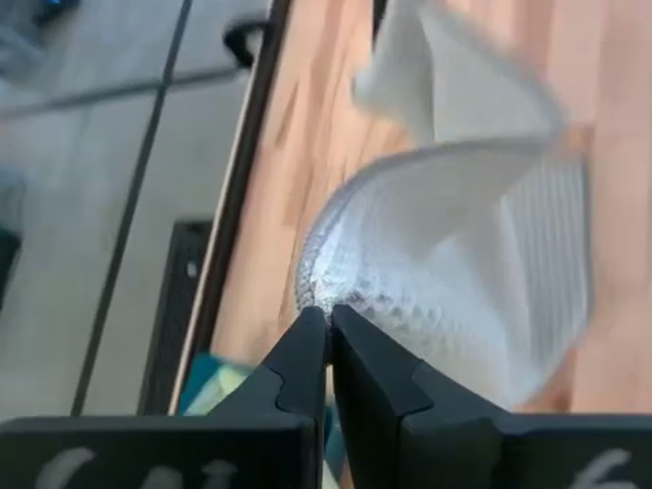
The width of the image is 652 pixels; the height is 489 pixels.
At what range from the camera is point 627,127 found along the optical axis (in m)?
0.437

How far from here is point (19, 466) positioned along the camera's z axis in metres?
0.034

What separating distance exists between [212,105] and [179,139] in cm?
22.2

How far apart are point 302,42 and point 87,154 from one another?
211.0cm

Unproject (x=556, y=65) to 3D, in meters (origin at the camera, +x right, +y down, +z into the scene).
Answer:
(0.236, -0.185, 0.483)

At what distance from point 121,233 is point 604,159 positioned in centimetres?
198.2

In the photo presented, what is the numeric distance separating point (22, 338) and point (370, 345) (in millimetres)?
2602

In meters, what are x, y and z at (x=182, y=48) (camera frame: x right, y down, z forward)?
(-0.730, -0.996, 2.214)

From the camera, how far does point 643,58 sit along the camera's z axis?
1.472 ft

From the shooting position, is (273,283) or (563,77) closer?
(563,77)

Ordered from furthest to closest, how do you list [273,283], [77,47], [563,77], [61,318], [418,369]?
1. [77,47]
2. [61,318]
3. [273,283]
4. [563,77]
5. [418,369]

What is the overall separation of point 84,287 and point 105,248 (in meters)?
0.208

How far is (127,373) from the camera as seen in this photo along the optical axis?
173.5cm

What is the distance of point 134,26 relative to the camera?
2.498 metres

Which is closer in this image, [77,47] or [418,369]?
[418,369]

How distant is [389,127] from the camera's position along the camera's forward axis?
550mm

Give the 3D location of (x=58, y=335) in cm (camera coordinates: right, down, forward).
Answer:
(-127.2, 43.3, 200.0)

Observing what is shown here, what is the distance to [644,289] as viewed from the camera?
1.295 feet

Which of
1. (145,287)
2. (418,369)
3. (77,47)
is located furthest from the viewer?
(77,47)

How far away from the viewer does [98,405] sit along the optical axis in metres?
1.758

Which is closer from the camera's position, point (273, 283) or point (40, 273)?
point (273, 283)

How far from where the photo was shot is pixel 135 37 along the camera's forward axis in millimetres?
2455
